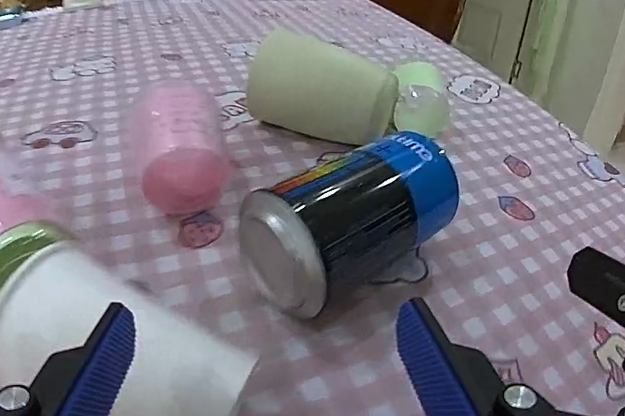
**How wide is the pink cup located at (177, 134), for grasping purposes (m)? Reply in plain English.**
0.052 m

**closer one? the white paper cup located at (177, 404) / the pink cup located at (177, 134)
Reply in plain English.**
Looks like the white paper cup.

